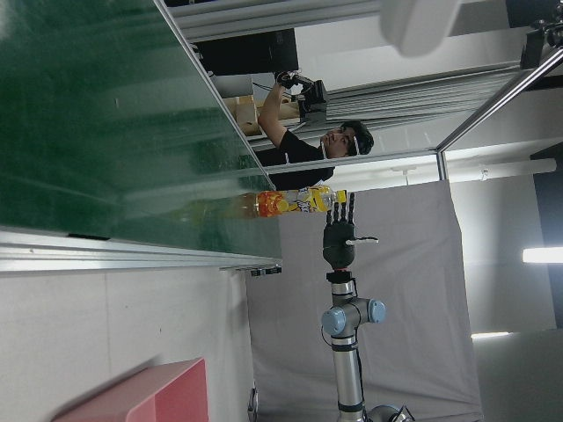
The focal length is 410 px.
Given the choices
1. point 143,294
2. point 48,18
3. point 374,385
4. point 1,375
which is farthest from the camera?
point 374,385

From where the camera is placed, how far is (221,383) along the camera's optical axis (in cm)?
124.0

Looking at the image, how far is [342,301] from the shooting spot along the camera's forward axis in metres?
1.35

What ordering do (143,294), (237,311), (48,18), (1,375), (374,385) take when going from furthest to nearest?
(374,385)
(237,311)
(143,294)
(1,375)
(48,18)

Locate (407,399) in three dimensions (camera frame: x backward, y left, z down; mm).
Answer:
(-1669, -514, 778)

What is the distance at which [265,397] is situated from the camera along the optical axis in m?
1.74

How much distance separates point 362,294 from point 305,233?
0.36 meters

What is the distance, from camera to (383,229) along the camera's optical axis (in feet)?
5.80

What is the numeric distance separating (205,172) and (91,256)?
29.9 cm

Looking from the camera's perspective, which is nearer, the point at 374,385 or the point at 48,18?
the point at 48,18

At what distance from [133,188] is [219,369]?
105.1 centimetres

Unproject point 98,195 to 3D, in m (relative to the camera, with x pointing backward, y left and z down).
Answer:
(-0.260, 0.118, -0.010)

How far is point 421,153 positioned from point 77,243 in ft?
5.70

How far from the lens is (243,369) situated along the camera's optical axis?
5.102ft

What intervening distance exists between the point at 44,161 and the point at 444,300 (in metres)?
1.75

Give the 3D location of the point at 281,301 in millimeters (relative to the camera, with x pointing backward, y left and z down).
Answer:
(-1775, 8, 399)

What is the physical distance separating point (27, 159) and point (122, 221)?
98 mm

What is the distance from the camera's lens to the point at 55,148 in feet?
0.72

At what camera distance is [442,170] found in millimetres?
1779

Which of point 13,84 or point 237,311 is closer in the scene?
point 13,84

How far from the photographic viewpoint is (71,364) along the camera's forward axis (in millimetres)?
539

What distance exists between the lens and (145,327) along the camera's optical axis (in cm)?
77.1

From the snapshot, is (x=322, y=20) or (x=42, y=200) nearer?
(x=42, y=200)
